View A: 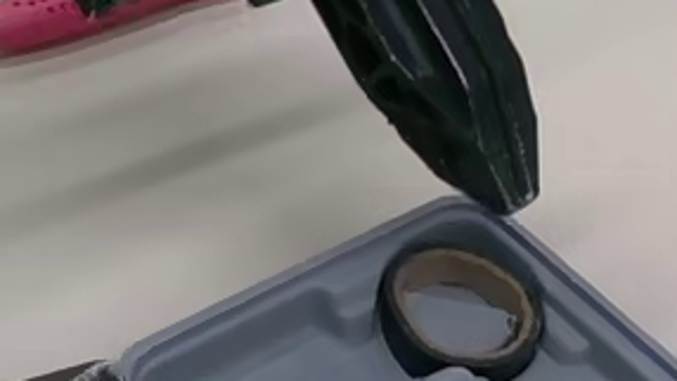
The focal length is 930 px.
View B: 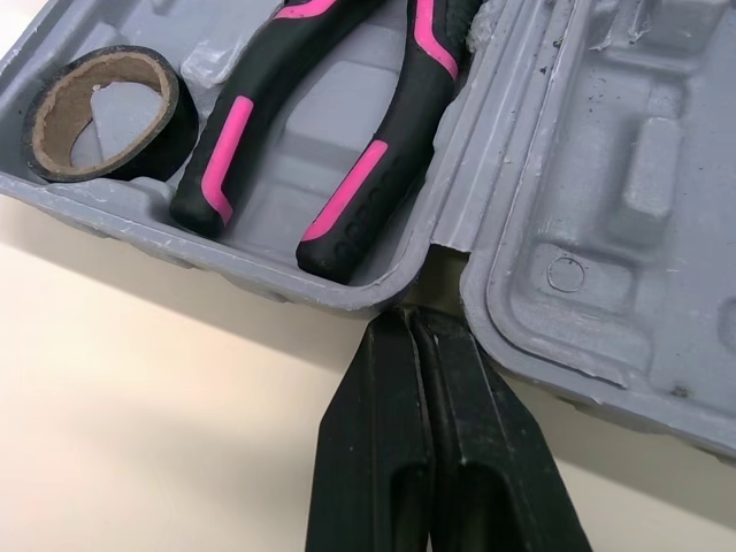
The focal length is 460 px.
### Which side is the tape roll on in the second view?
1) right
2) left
2) left

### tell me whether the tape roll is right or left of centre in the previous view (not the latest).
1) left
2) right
2) right

